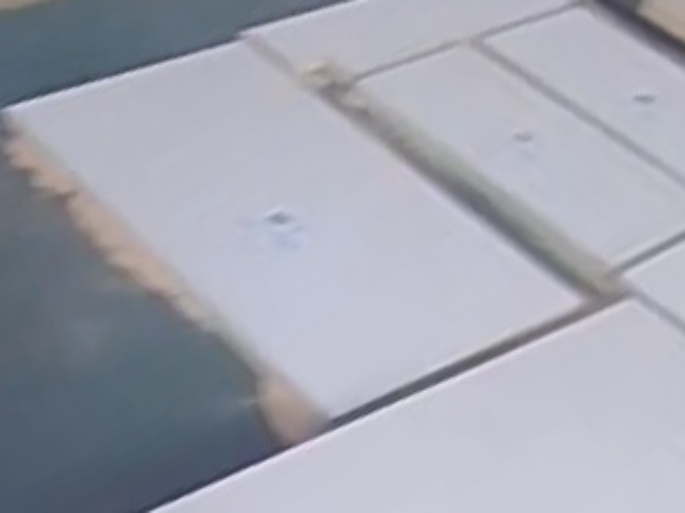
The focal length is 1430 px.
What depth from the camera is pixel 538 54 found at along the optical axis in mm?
1389

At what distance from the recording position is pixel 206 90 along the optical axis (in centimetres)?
127.1

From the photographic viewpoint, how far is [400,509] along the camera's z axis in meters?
0.91

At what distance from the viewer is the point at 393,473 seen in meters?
0.92

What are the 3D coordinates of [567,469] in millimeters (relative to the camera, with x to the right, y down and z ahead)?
(149, 141, 946)

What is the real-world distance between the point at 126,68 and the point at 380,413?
1.560ft

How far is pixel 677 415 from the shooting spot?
97.4 centimetres

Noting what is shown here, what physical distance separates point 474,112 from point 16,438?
555 millimetres

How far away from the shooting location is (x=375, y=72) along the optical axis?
4.380 feet

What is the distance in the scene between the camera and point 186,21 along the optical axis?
4.383 ft

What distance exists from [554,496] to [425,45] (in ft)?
1.88

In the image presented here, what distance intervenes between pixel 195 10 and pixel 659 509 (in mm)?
669

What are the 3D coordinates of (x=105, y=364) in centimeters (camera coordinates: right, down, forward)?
(-16.8, 7.6, 100.3)

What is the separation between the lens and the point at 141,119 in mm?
1239

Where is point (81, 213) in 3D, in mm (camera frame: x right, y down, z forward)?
(-212, -35, 1155)

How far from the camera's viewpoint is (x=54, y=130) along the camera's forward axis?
121.3 cm

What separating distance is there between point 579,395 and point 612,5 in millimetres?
615
